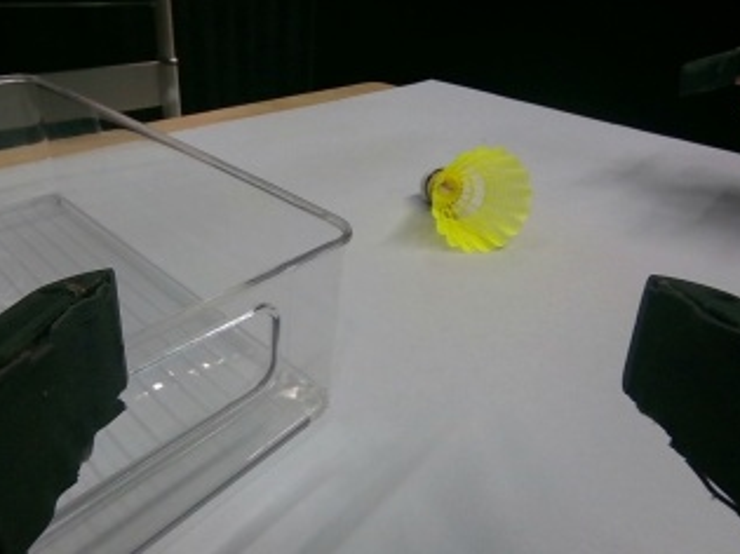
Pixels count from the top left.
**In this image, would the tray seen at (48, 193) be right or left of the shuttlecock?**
left

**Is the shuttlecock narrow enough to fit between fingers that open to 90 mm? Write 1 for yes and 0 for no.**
1

